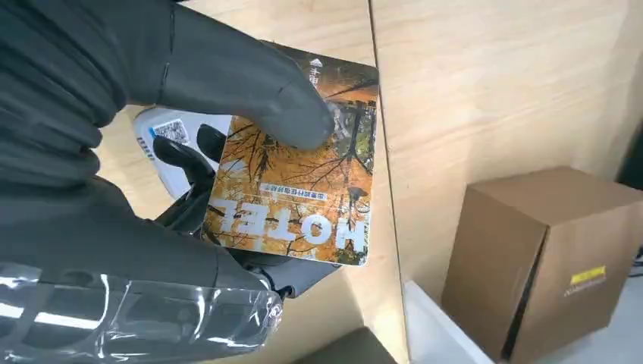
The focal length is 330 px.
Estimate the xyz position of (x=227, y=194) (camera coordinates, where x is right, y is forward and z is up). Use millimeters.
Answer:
(-33, 113, -4)

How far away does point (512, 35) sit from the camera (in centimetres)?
35.9

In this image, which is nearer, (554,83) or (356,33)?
(356,33)

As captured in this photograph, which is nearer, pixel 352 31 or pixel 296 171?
pixel 296 171

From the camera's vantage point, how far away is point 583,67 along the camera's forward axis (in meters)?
0.43

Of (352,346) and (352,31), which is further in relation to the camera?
(352,346)

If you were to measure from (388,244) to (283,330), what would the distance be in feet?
0.59

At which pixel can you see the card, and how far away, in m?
(296, 205), 0.113 m

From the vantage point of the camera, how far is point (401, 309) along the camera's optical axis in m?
0.52

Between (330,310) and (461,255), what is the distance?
207mm

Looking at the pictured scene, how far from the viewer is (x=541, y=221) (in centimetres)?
34.8

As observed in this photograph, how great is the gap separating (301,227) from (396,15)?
0.26 meters

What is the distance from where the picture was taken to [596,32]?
1.331 ft

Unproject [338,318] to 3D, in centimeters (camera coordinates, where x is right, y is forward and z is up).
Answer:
(2.4, 46.9, -19.3)

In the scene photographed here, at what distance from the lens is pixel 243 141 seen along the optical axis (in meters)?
0.12

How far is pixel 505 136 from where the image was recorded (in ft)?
1.41

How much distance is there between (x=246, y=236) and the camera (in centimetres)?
10.7
